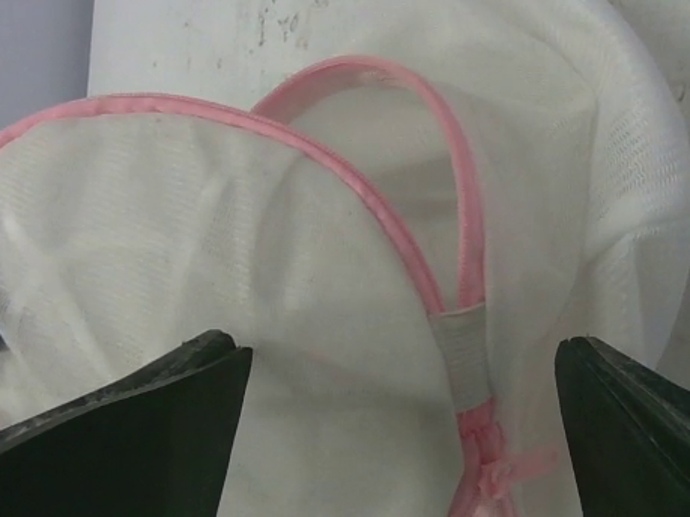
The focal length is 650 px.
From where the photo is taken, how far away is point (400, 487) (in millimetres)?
167

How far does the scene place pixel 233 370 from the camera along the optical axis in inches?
5.62

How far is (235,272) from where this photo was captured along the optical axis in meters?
0.159

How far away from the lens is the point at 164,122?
0.165m

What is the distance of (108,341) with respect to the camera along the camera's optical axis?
0.171 metres

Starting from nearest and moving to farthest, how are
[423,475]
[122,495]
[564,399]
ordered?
[122,495]
[564,399]
[423,475]

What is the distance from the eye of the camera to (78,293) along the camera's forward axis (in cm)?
17.1

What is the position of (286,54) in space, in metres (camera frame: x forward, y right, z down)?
(0.367, -0.032, -0.113)

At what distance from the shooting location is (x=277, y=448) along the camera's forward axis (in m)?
0.172

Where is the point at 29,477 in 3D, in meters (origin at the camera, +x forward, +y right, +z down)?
(0.073, -0.034, 0.024)

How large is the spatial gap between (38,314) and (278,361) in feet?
0.213

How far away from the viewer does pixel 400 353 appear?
0.505 feet

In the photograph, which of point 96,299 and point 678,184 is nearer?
point 678,184

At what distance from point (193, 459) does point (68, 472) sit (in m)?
0.043

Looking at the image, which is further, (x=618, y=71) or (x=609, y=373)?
(x=618, y=71)

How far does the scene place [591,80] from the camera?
6.84 inches

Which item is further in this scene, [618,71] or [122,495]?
[618,71]

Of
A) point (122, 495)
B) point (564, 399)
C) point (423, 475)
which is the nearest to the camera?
point (122, 495)

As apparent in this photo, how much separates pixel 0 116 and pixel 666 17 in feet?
2.429

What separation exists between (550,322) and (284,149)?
0.252ft

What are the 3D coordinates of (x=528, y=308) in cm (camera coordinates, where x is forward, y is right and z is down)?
(15.4, 4.4, 1.2)

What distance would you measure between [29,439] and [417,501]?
0.109 m

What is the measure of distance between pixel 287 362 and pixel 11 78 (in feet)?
2.340
